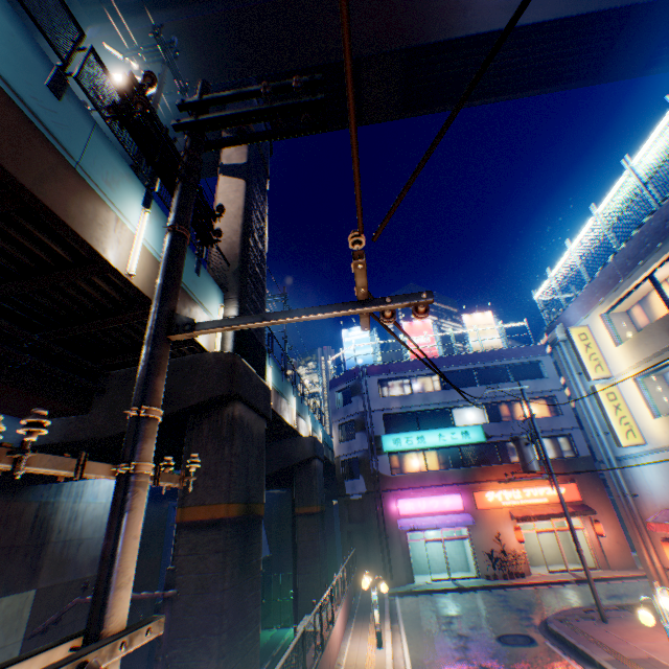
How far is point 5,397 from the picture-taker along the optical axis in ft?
27.4

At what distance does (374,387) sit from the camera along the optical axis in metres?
28.5

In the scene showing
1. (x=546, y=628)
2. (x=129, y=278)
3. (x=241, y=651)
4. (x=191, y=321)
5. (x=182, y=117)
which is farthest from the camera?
(x=182, y=117)

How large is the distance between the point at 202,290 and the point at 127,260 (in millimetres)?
3258

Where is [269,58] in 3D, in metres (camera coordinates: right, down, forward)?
(-3.16, -13.37, 16.17)

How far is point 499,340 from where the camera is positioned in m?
30.9

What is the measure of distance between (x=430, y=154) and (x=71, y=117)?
23.4 ft

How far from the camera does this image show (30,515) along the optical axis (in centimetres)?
1294

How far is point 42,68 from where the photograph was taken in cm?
551

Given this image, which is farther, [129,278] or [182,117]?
[182,117]

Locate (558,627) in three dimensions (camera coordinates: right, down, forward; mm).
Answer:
(8662, 11327, 12922)

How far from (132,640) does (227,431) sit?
8004mm

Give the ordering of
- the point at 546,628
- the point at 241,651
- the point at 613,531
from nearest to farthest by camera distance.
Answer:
the point at 241,651, the point at 546,628, the point at 613,531

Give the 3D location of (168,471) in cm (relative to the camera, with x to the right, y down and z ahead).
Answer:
(-144, 119, 290)

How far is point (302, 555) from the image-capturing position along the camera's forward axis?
1977 centimetres

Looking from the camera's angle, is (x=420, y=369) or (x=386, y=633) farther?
(x=420, y=369)

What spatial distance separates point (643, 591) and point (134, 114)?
1068 inches

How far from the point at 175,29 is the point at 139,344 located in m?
14.9

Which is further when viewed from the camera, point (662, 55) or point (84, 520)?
point (662, 55)

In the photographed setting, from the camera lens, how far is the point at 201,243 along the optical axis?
4383mm

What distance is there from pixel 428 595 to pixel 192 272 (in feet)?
73.3

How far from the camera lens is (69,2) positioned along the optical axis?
49.5ft

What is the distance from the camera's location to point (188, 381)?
9828 mm
